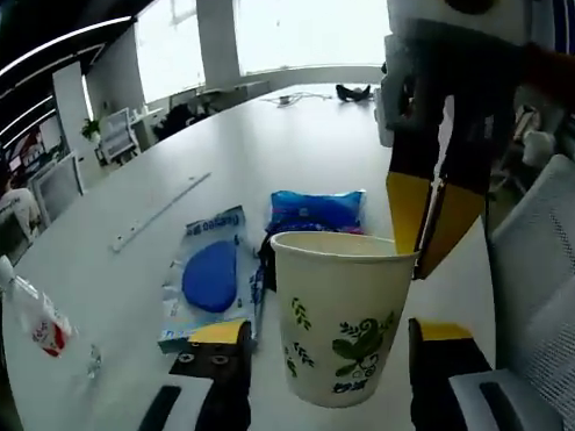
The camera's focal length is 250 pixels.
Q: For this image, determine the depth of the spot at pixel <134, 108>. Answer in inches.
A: The z-distance from the camera to the spot at pixel <134, 108> is 145.3 inches.
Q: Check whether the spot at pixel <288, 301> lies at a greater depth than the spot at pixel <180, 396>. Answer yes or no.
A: yes
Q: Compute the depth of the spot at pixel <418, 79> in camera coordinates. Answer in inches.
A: Along the camera's viewing axis, the spot at pixel <418, 79> is 3.8 inches out.
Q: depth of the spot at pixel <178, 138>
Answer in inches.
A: The depth of the spot at pixel <178, 138> is 38.1 inches.
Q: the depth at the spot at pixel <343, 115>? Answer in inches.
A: Measured from the camera, the spot at pixel <343, 115> is 33.2 inches away.
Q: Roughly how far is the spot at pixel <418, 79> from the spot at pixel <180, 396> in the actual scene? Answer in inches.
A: Going straight from the spot at pixel <418, 79> to the spot at pixel <180, 396> covers 6.4 inches.
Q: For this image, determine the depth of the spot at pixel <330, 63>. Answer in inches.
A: The estimated depth of the spot at pixel <330, 63> from the camera is 82.1 inches.
